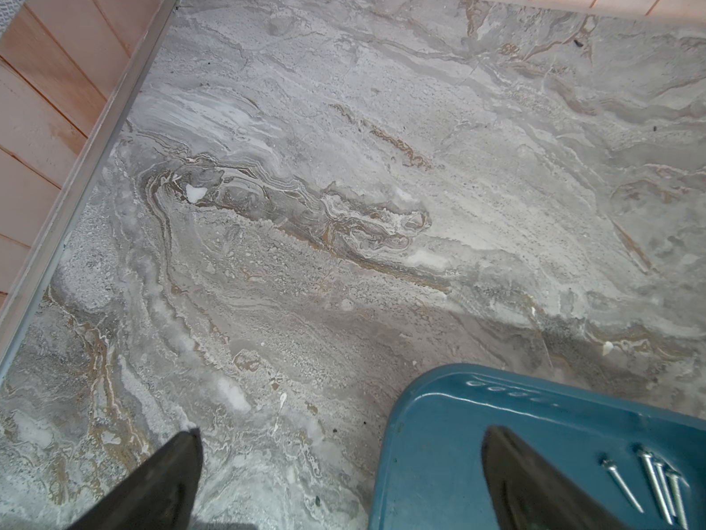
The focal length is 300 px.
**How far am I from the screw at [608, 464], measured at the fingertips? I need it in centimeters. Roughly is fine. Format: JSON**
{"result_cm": 24}

